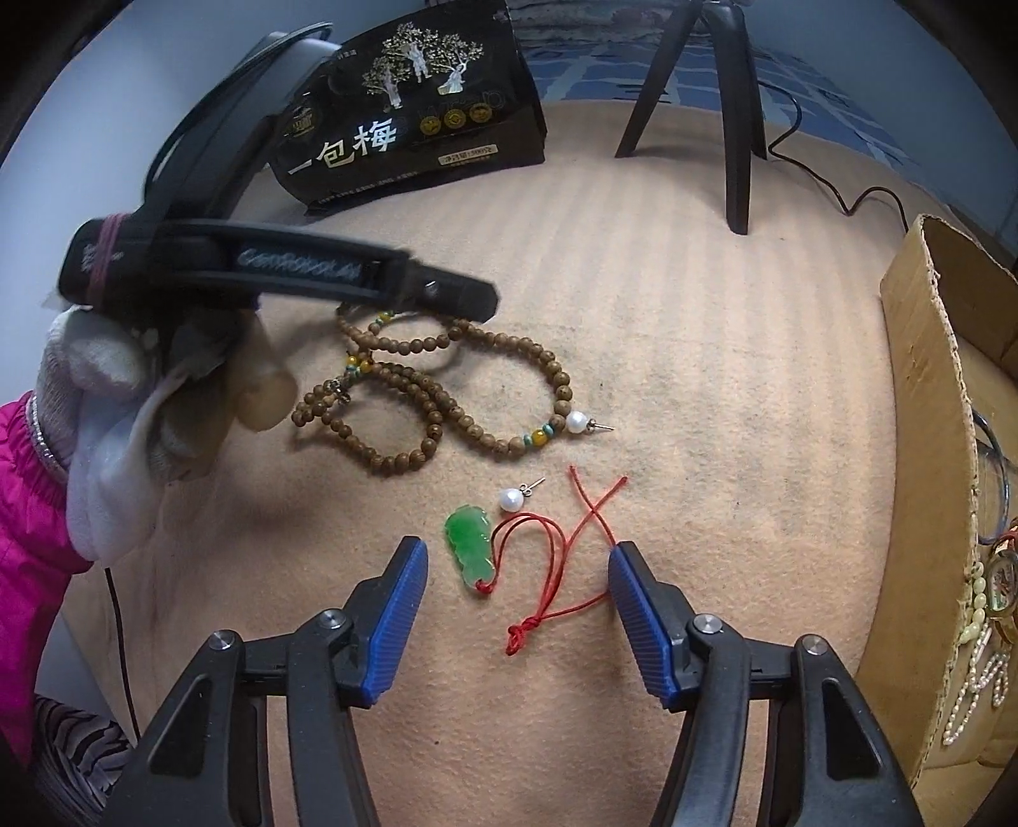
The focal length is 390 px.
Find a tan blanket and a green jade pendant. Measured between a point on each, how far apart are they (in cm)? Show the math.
Tan blanket: pixel (733, 360), depth ≈ 14.8 cm
Green jade pendant: pixel (468, 529), depth ≈ 14.4 cm
Difference in the image plane ≈ 13.1 cm
Depth difference = 14.8 - 14.4 = 0.4 cm
Total distance = sqrt(difference in the image plane^2 + depth difference^2) = sqrt(13.1^2 + 0.4^2) = 13.1 cm
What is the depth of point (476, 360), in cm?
17.9
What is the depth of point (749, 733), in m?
0.090
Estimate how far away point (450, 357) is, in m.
0.183
